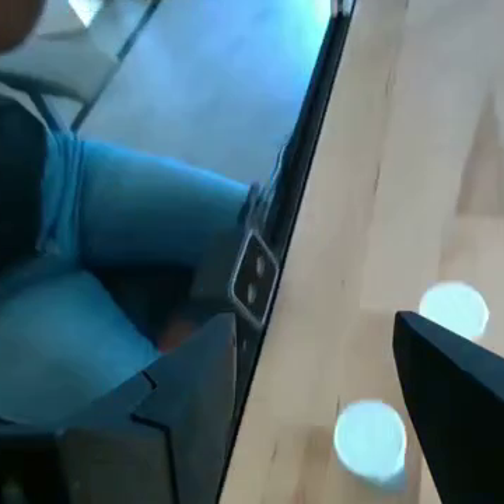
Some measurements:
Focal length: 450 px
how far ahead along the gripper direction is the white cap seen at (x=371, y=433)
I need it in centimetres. 4cm
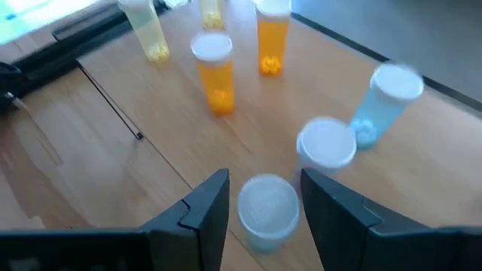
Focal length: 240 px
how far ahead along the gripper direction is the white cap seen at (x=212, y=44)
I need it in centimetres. 7cm
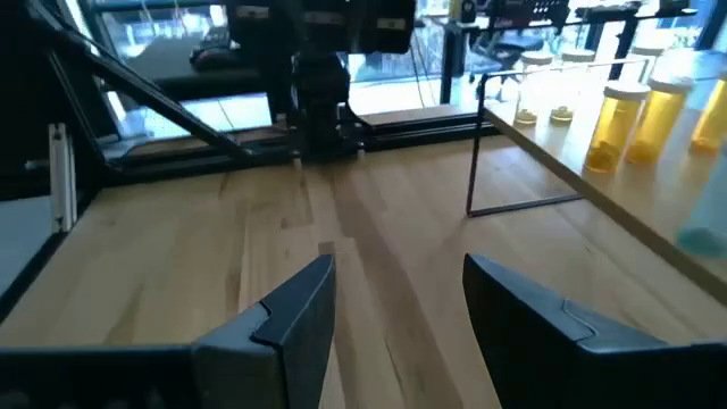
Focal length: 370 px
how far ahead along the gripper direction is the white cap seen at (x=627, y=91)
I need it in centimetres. 16cm
